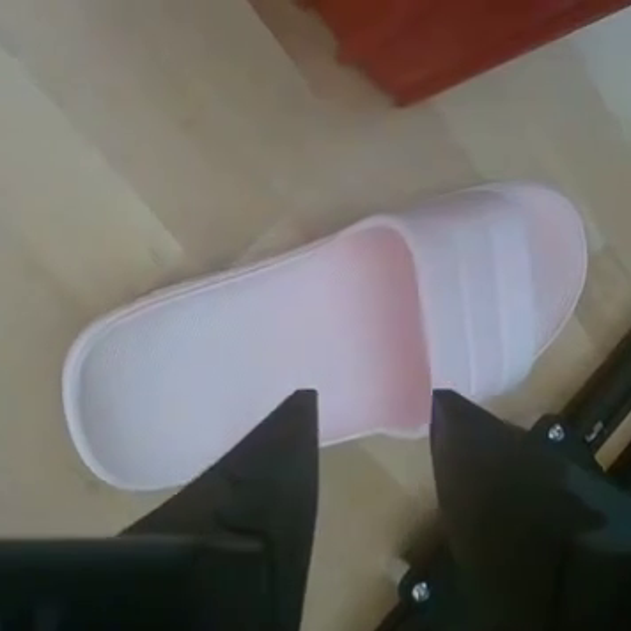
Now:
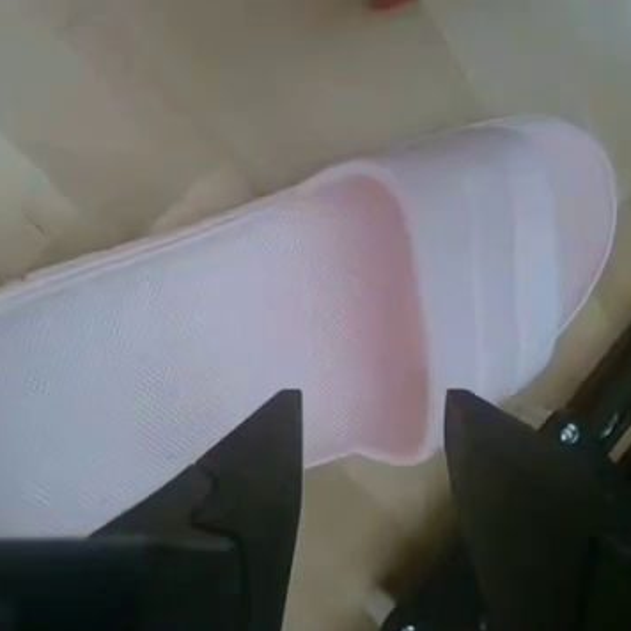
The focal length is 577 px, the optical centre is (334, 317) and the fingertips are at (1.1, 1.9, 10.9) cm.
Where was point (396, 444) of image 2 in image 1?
[411, 426]
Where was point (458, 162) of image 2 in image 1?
[453, 216]
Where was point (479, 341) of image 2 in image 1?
[471, 353]
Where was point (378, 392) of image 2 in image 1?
[393, 382]
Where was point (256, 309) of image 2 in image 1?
[306, 321]
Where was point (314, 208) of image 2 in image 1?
[348, 250]
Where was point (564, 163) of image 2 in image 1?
[541, 216]
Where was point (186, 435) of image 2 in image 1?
[254, 409]
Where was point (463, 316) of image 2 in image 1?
[458, 327]
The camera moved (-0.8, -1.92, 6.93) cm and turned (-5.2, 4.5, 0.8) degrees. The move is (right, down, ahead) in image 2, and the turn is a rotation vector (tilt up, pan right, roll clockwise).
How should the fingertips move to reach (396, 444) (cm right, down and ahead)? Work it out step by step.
Same point in image 1: (411, 426)
Lens distortion: small
Without the rotation = (411, 426) rotated by (5.2, -4.5, -0.8) degrees = (366, 371)
Disparity in y = 371 - 444 = -73 px
Pixels from centre = 371 - 317 = 54 px
Depth = (focal length * move down - pixels from centre * move ahead) / disparity = (577 * (-1.92) - 54 * 6.93) / (-73) = (-1107.84 - 374.22) / (-73) = -1482.06 / (-73) = 20.3 cm
Right of the camera = (x - centre x) * depth / focal length = (396 - 334) * 20.3 / 577 = 2.2 cm
Down from the camera = (y - centre y) * depth / focal length = (444 - 317) * 20.3 / 577 = 4.5 cm
From the fingertips = (right, down, depth) - fingertips = (2.2, 4.5, 20.3) - (1.1, 1.9, 10.9) = (1.1, 2.6, 9.4) cm
If I closed now, would that point be between the fingertips? no
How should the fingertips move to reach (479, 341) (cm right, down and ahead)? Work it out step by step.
Same point in image 1: (471, 353)
Lens distortion: small
Without the rotation = (471, 353) rotated by (5.2, -4.5, -0.8) degrees = (424, 299)
Disparity in x = 424 - 479 = -55 px
Pixels from centre = 424 - 334 = 90 px
Depth = (focal length * move right - pixels from centre * move ahead) / disparity = (577 * (-0.8) - 90 * 6.93) / (-55) = (-461.6 - 623.7) / (-55) = -1085.3 / (-55) = 19.7 cm
Right of the camera = (x - centre x) * depth / focal length = (479 - 334) * 19.7 / 577 = 5.0 cm
Down from the camera = (y - centre y) * depth / focal length = (341 - 317) * 19.7 / 577 = 0.8 cm
From the fingertips = (right, down, depth) - fingertips = (5.0, 0.8, 19.7) - (1.1, 1.9, 10.9) = (3.9, -1.1, 8.8) cm
If I closed now, would that point be between the fingertips? no
